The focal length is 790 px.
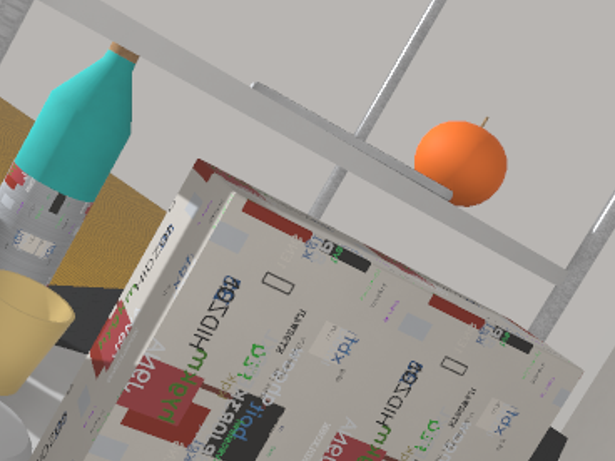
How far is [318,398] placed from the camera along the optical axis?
1.104ft

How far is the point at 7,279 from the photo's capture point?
65.9cm

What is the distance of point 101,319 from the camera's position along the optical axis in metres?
0.953

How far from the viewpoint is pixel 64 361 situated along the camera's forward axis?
2.465 feet

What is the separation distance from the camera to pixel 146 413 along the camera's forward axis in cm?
30.9

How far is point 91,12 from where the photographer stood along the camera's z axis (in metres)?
0.362
